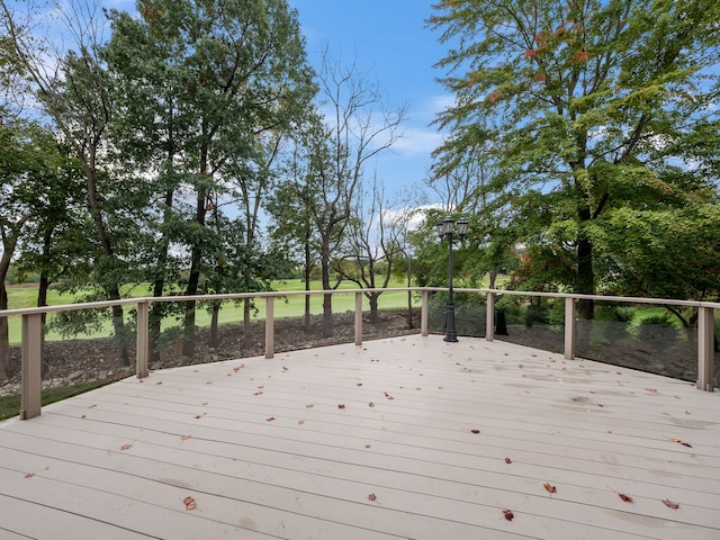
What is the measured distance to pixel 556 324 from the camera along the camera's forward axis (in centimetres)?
499

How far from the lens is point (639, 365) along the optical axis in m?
4.10

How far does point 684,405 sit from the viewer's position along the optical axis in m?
3.00

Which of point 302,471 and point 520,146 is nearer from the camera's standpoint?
point 302,471

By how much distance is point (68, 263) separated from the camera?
30.0ft

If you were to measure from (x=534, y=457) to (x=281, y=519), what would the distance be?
157 centimetres

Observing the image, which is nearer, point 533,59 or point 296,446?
point 296,446

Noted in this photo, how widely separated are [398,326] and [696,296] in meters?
5.98

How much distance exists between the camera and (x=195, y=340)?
15.9 feet

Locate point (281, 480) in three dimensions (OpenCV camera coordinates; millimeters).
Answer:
(-434, 1172, 1811)

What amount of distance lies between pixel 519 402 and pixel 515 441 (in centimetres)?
84

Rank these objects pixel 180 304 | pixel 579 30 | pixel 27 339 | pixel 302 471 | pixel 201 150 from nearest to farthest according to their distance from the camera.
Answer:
pixel 302 471
pixel 27 339
pixel 180 304
pixel 579 30
pixel 201 150

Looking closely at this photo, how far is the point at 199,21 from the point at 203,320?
758 centimetres

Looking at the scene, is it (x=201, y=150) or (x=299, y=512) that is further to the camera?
(x=201, y=150)

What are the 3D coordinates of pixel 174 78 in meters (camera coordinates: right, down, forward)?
(-4.28, -4.43, 7.53)

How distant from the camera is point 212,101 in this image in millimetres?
7977

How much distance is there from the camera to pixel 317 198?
1227cm

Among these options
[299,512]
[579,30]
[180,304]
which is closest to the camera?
[299,512]

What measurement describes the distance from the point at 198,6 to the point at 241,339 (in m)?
8.64

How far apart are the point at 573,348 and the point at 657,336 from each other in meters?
0.96

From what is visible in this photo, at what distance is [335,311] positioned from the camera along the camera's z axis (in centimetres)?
672

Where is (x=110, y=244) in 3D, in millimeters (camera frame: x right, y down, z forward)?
(-6692, -680, 8750)

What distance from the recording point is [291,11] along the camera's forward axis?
890 centimetres
